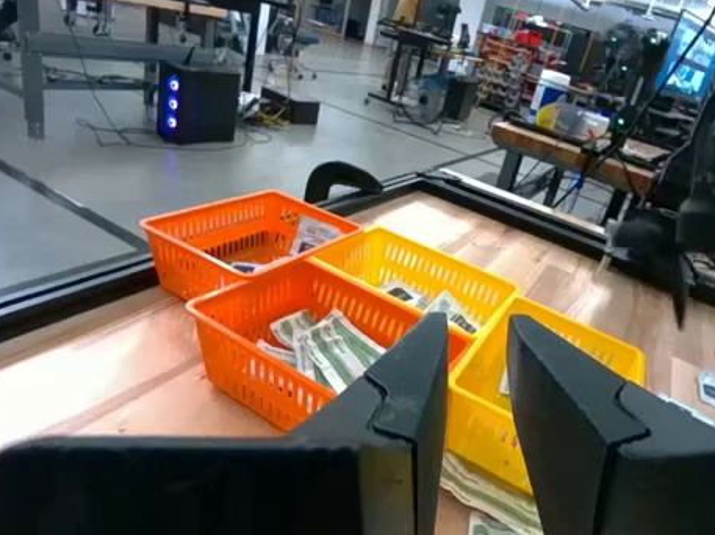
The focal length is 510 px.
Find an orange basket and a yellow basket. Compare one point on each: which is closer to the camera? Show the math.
Orange basket: pixel (240, 229), depth ~ 48.0 cm
Yellow basket: pixel (481, 418), depth ~ 29.8 cm
Comparison: 29.8 < 48.0
Closer: yellow basket
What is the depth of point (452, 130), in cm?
391.6
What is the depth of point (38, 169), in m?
2.157
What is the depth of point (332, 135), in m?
3.396
